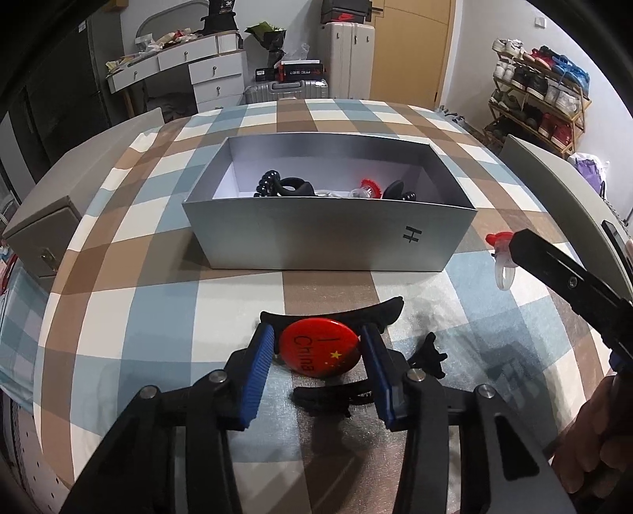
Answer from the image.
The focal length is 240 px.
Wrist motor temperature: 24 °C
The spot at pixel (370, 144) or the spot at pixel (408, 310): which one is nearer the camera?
Pretty sure it's the spot at pixel (408, 310).
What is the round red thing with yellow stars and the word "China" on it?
A China badge
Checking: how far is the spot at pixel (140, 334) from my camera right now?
Roughly 139 millimetres from the viewpoint.
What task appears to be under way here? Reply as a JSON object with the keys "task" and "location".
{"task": "handling small items with a gripper, likely sorting them into a box", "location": "a table with a checkered tablecloth"}
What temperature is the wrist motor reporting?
24 °C
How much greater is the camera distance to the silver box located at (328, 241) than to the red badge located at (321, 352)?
37 millimetres.
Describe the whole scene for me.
A gripper is held over a table with a checkered cloth, where a red badge and some black items lie in front of an open grey box holding small objects. A hand and part of another black device show at the right. Behind the table are a white desk with drawers, suitcases, a wooden door and a rack full of shoes.
